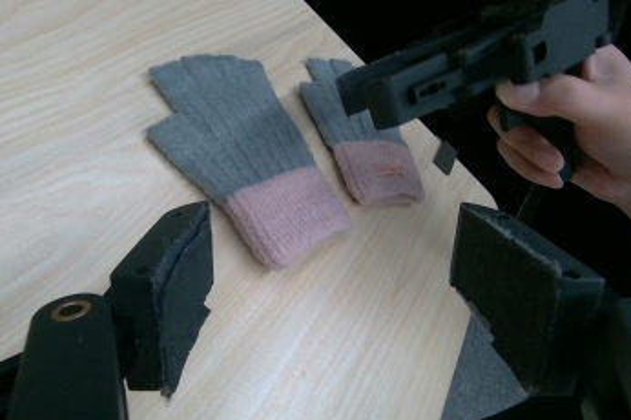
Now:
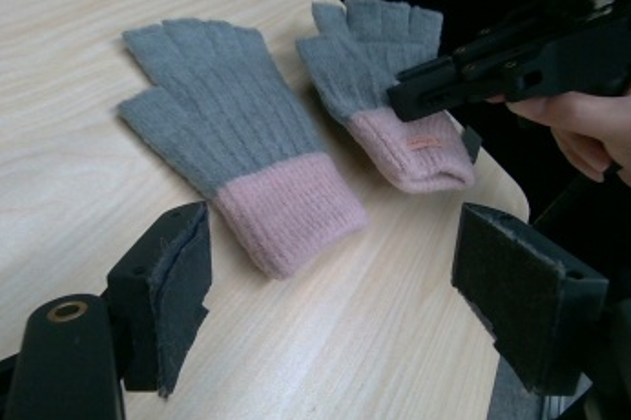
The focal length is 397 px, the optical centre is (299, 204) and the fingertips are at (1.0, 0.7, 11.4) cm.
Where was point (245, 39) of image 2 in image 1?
[248, 69]
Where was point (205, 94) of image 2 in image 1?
[216, 118]
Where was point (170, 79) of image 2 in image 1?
[187, 106]
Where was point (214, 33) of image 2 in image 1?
[223, 66]
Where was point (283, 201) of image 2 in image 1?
[280, 207]
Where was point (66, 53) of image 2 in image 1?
[105, 86]
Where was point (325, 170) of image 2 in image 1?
[315, 182]
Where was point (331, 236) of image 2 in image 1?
[319, 236]
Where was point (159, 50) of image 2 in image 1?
[179, 82]
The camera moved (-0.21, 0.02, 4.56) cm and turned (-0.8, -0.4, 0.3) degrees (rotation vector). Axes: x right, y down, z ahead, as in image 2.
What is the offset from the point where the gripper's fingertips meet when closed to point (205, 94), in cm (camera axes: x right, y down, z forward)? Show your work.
Same point in image 1: (216, 118)
Lens distortion: small
Without the rotation = (216, 118) rotated by (0.8, 0.4, -0.3) degrees = (218, 113)
Shift in y = 113 - 94 = 19 px
Pixels from centre = 113 - 204 = -91 px
Depth = (focal length * move down - pixels from centre * move ahead) / shift = (397 * 0.02 - (-91) * 4.56) / 19 = (7.94 - (-414.96)) / 19 = 422.9 / 19 = 22.3 cm
Right of the camera = (x - centre x) * depth / focal length = (205 - 299) * 22.3 / 397 = -5.3 cm
Down from the camera = (y - centre y) * depth / focal length = (94 - 204) * 22.3 / 397 = -6.2 cm
From the fingertips = (right, down, depth) - fingertips = (-5.3, -6.2, 22.3) - (1.0, 0.7, 11.4) = (-6.3, -6.9, 10.9) cm
If I closed now, would that point be between the fingertips? no
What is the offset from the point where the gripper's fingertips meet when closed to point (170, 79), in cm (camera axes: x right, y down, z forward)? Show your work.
Same point in image 1: (187, 106)
Lens distortion: small
Without the rotation = (187, 106) rotated by (0.8, 0.4, -0.3) degrees = (189, 101)
Shift in y = 101 - 79 = 22 px
Pixels from centre = 101 - 204 = -103 px
Depth = (focal length * move down - pixels from centre * move ahead) / shift = (397 * 0.02 - (-103) * 4.56) / 22 = (7.94 - (-469.68)) / 22 = 477.62 / 22 = 21.7 cm
Right of the camera = (x - centre x) * depth / focal length = (170 - 299) * 21.7 / 397 = -7.1 cm
Down from the camera = (y - centre y) * depth / focal length = (79 - 204) * 21.7 / 397 = -6.8 cm
From the fingertips = (right, down, depth) - fingertips = (-7.1, -6.8, 21.7) - (1.0, 0.7, 11.4) = (-8.1, -7.5, 10.3) cm
If I closed now, would that point be between the fingertips? no
